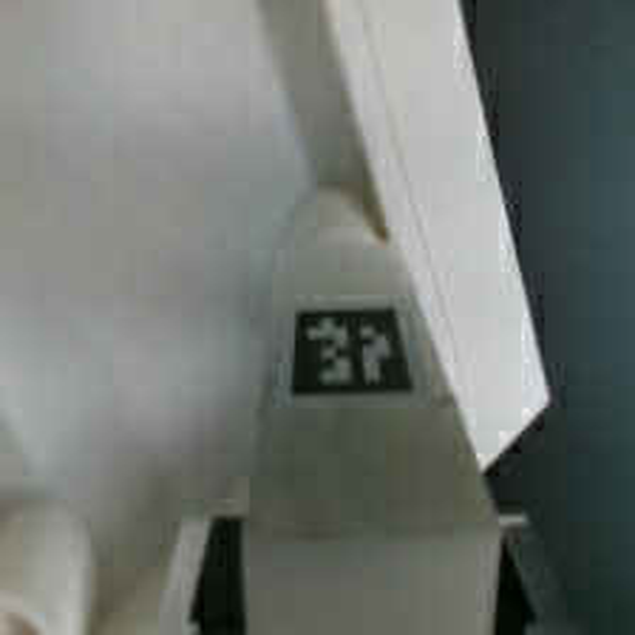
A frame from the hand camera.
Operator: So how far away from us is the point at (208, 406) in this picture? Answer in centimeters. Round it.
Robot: around 15 centimeters
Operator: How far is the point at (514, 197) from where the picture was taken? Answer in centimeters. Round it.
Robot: around 14 centimeters
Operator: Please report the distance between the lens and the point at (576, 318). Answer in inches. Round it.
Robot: around 6 inches
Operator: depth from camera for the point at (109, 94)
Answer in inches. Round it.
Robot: around 5 inches
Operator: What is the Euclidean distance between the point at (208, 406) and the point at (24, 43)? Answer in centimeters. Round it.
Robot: around 8 centimeters
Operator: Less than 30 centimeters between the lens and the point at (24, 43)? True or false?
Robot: true
